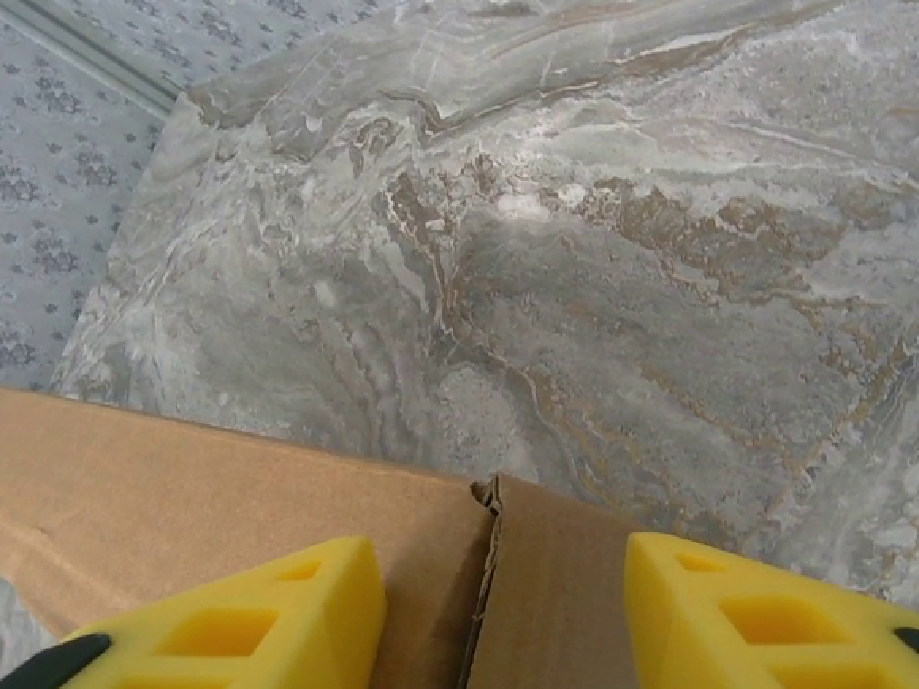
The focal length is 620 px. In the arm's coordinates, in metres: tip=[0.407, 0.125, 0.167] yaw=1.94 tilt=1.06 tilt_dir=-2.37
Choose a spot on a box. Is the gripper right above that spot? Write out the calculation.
Box: at (119, 509)
Spot straight below the gripper: (500, 565)
Error right in the picture ≈ -0.107 m
Error up in the picture ≈ 0.021 m
Picture right, in the arm's axes = (cos(yaw), sin(yaw)) = (cos(1.94), sin(1.94)) = (-0.361, 0.933)
Picture up, in the arm's axes = (-sin(yaw), cos(yaw)) = (-0.933, -0.361)
Move = error right × picture right + error up × picture up = -0.107 × (-0.361, 0.933) + 0.021 × (-0.933, -0.361) = (0.019, -0.107) m
New position = tip + move = (0.407, 0.125) + (0.019, -0.107) = (0.426, 0.018) m
Length of the move = √(0.019² + (-0.107)²) = 0.109 m
Lined up (within 0.02 m)? 0.109 ≥ 0.02, so no
